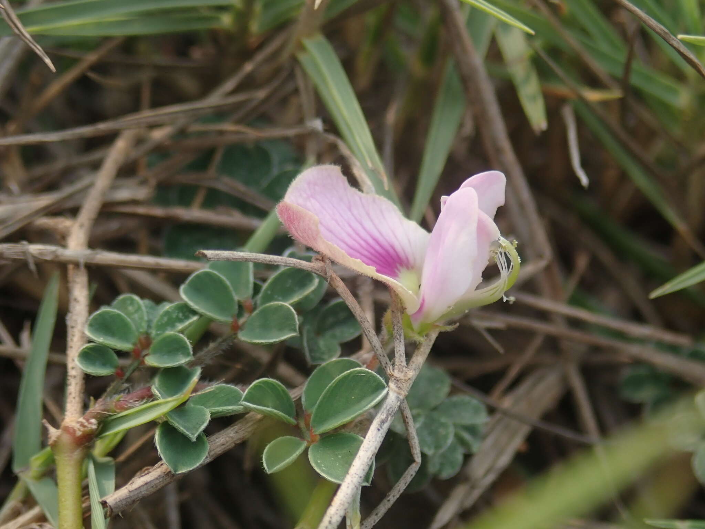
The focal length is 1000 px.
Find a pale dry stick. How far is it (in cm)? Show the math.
Location: (81, 273)
Edges: (64, 419), (119, 135)
Apparent size = √((119 - 64)² + (419 - 135)²) = 289 px
Actual size ≈ 2.7 cm
Distance from the camera = focal length · actual size / apparent size = 1000 · 2.7 / 289 = 9.3 cm
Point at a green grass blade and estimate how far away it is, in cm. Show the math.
Location: (139, 24)
Edges: (0, 33), (226, 20)
Apparent size = √((226 - 0)² + (33 - 20)²) = 226 px
Actual size ≈ 2.4 cm
Distance from the camera = focal length · actual size / apparent size = 1000 · 2.4 / 226 = 10.6 cm
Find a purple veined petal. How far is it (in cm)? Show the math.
Location: (355, 228)
Edges: (290, 186), (419, 272)
Apparent size = √((419 - 290)² + (272 - 186)²) = 155 px
Actual size ≈ 1.3 cm
Distance from the camera = focal length · actual size / apparent size = 1000 · 1.3 / 155 = 8.4 cm
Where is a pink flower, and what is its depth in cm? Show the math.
Location: (404, 241)
Edges: (279, 205), (516, 271)
Apparent size = √((516 - 279)² + (271 - 205)²) = 246 px
Actual size ≈ 2.1 cm
Distance from the camera = focal length · actual size / apparent size = 1000 · 2.1 / 246 = 8.5 cm
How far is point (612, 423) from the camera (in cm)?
11.8
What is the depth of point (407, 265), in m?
0.088
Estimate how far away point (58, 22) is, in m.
0.102
